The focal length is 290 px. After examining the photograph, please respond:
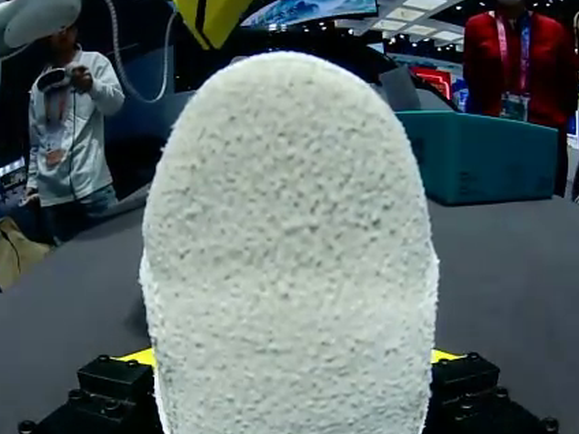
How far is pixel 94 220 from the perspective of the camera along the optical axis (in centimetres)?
46.8

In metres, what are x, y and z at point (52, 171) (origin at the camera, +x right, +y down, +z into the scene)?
(-0.978, -0.214, 0.894)

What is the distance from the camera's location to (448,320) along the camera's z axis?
16.3 cm

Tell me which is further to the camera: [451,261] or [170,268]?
[451,261]

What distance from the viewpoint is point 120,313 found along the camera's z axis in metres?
0.194

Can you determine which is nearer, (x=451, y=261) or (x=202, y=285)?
(x=202, y=285)

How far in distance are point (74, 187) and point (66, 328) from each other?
3.597ft

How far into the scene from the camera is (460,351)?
0.439 ft

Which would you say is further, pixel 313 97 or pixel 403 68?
pixel 403 68

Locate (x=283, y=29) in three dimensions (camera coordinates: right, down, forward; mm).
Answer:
(-58, -1816, 2368)

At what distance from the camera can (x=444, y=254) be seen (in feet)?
0.822

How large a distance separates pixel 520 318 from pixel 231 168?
0.693 ft

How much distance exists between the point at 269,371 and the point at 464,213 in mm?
397

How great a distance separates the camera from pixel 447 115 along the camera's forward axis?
357 mm

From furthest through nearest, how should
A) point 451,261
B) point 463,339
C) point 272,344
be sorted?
1. point 451,261
2. point 463,339
3. point 272,344

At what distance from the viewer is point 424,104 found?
8.329 ft

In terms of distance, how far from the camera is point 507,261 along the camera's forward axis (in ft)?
0.724

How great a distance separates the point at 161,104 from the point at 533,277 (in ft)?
9.126

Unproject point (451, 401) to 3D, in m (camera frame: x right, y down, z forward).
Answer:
(0.045, 0.049, 0.058)

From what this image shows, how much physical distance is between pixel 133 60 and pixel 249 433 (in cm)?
304.3

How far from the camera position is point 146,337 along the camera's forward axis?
6.56 inches

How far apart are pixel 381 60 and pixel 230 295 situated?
3011 mm

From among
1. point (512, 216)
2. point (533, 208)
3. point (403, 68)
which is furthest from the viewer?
point (403, 68)
